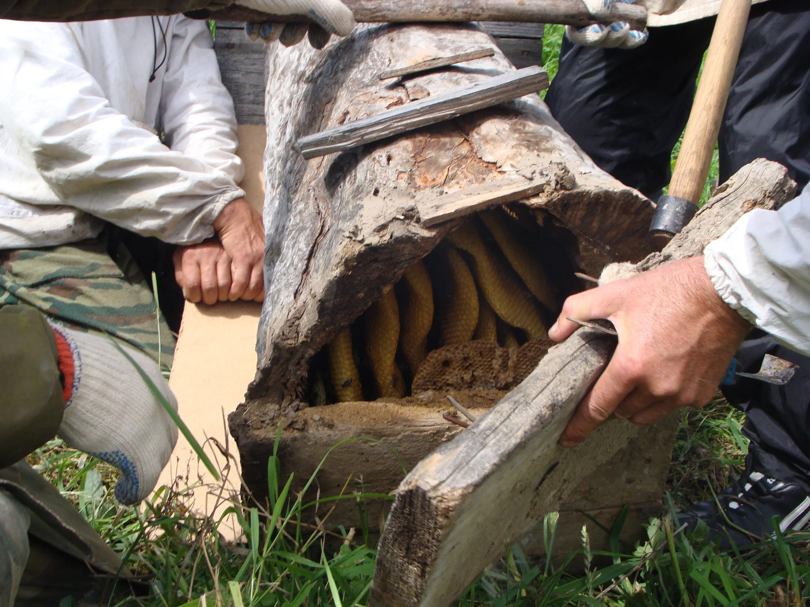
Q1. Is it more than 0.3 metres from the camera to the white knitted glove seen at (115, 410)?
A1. yes

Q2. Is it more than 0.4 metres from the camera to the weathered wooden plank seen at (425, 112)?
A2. yes

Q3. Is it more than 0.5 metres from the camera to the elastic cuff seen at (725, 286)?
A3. yes

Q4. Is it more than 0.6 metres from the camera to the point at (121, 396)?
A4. yes

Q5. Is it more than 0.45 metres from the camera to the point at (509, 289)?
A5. yes

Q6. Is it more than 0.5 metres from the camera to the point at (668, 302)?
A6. yes

